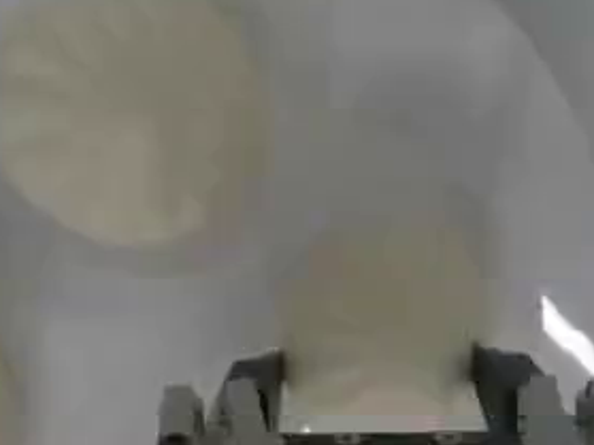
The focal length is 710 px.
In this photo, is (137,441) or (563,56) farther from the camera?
(563,56)

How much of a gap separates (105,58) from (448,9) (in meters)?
0.112

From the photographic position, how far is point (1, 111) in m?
0.216

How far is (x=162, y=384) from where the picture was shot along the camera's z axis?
0.787 ft

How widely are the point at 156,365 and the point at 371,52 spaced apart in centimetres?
12.7

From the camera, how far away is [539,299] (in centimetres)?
25.9

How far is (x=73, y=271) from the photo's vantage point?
229mm

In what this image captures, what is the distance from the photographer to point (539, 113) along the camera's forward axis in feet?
0.795

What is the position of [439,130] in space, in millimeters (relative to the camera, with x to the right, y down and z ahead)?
(51, -32, 246)

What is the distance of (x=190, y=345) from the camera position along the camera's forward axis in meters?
0.241

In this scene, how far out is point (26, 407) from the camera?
0.228 metres

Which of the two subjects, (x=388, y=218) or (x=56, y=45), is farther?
(x=388, y=218)

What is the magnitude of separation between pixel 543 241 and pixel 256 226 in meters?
0.105

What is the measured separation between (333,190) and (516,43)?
81 millimetres

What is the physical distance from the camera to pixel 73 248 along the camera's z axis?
22.8cm

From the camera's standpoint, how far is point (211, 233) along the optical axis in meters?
0.238

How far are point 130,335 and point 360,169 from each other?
0.095 m

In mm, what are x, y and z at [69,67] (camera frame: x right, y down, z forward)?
(-68, -47, 218)

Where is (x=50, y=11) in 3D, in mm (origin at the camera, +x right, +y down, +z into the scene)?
(-72, -62, 212)

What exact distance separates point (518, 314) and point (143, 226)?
13.9 cm
